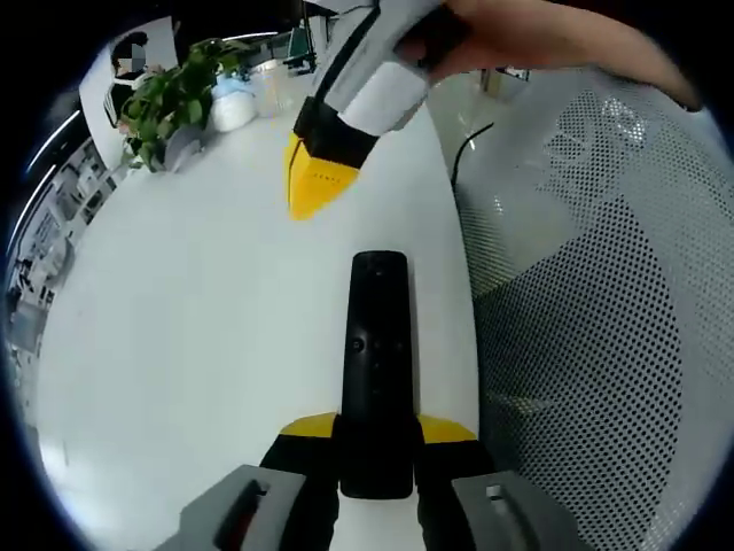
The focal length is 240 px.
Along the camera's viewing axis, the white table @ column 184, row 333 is 15.3 cm out.
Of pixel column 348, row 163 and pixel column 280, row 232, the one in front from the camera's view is pixel column 348, row 163.
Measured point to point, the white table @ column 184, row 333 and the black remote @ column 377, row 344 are 16.6 cm apart.
